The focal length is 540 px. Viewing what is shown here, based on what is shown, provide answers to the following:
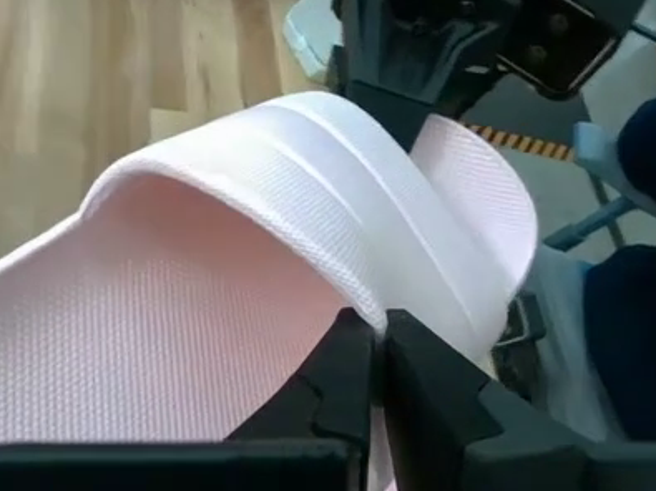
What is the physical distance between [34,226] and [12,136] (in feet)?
0.266

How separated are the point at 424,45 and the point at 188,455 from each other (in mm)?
205

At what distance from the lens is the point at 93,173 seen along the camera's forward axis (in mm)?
447

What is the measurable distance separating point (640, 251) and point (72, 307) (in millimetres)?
977

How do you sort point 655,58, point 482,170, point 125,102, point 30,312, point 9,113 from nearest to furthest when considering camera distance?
point 30,312 → point 482,170 → point 9,113 → point 125,102 → point 655,58

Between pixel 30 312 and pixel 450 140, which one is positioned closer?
pixel 30 312

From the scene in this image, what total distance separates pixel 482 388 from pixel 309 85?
21.74 inches

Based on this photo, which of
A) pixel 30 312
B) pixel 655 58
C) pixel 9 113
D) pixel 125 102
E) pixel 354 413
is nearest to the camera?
pixel 354 413

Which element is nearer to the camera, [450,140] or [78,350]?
[78,350]

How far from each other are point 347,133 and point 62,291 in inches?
3.35

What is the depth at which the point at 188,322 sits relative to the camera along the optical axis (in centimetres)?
15.1

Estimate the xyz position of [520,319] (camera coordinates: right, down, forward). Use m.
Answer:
(0.183, 0.070, 0.508)

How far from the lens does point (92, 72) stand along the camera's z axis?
48.4 centimetres

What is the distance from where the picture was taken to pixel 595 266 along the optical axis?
94.4 cm

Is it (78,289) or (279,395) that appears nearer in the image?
(279,395)

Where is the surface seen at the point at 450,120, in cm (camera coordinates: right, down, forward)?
(4.8, -4.8, 20.7)

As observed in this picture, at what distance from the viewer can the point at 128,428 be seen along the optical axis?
0.141 m

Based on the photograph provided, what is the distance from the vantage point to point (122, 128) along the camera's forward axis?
47.4 cm

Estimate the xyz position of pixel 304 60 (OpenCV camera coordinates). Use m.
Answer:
(-0.025, -0.201, 0.584)

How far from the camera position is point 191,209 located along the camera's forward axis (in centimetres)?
14.5

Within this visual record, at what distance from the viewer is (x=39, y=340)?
0.450 ft

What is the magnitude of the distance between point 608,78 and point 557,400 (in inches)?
100.68

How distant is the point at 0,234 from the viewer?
1.307ft
